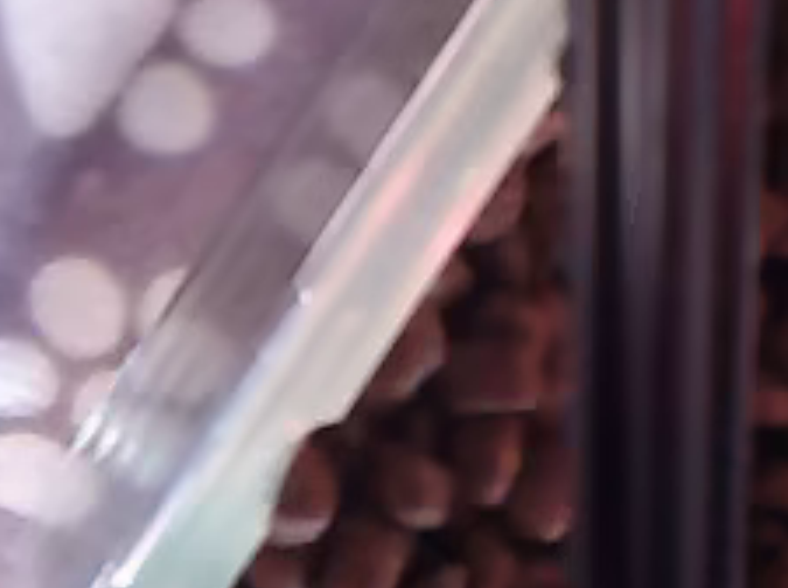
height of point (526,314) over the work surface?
4.4cm
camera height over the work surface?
16.8cm
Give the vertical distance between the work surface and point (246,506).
5.9cm
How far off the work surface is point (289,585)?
5.3cm
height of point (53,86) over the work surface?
0.0cm
